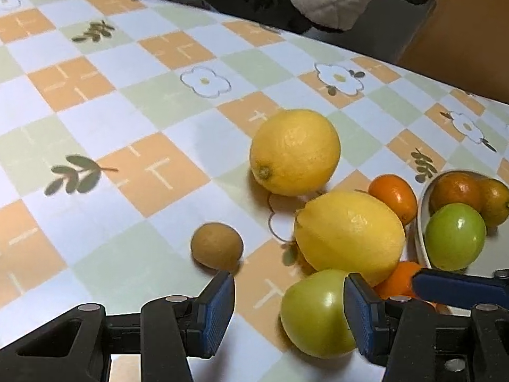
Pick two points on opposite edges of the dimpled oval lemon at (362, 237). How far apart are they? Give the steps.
Physical size ≈ 6.7 cm
Opposite edges: (295, 218), (403, 249)
Size in pixels = √((403 − 295)² + (249 − 218)²) = 112 px
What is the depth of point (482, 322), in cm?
8.7
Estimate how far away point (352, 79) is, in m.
0.427
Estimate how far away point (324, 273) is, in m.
0.198
